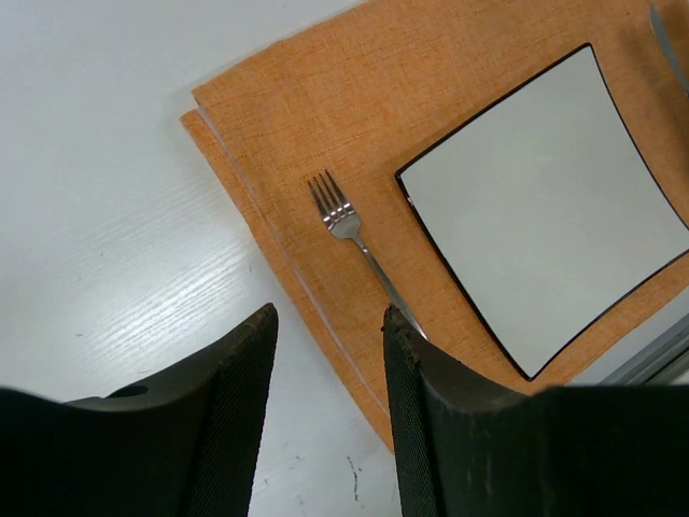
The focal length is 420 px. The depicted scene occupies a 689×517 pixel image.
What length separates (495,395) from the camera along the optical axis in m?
0.072

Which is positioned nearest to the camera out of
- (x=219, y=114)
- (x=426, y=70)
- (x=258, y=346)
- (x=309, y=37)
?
(x=258, y=346)

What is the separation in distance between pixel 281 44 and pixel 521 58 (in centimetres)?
21.4

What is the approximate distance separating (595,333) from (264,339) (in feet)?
1.192

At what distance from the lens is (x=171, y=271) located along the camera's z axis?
0.334 m

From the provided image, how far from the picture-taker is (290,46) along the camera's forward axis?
1.079ft

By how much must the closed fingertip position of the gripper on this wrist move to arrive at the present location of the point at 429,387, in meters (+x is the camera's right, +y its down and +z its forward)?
(0.022, 0.006, -0.072)

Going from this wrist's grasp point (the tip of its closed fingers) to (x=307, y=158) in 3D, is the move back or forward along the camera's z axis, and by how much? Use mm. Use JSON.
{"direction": "forward", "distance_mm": 189}

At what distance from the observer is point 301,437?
1.165ft

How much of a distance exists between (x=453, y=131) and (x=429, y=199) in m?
0.064

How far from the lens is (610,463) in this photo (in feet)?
0.098

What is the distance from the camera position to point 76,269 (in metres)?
0.322

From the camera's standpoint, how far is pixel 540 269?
370mm

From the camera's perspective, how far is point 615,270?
0.383 m

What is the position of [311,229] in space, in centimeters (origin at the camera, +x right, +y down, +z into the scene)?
(-2.7, -2.6, 34.3)

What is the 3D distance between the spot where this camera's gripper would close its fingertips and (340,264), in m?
0.197

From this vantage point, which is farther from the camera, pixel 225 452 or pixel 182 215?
pixel 182 215

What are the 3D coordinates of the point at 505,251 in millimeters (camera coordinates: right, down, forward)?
(139, -9, 364)

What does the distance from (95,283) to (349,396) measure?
22.3 cm

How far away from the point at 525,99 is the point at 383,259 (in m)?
0.187

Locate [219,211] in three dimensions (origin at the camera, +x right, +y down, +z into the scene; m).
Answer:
(-0.101, -0.041, 0.340)

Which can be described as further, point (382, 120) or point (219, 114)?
point (382, 120)

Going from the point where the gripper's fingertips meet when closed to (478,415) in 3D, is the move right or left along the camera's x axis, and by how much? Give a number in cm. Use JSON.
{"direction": "right", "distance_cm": 1.9}

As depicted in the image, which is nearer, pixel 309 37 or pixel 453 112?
pixel 309 37

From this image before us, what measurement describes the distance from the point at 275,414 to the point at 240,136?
0.224m

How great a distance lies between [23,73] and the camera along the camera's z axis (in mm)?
313

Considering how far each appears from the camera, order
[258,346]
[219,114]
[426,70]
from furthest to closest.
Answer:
[426,70] > [219,114] > [258,346]
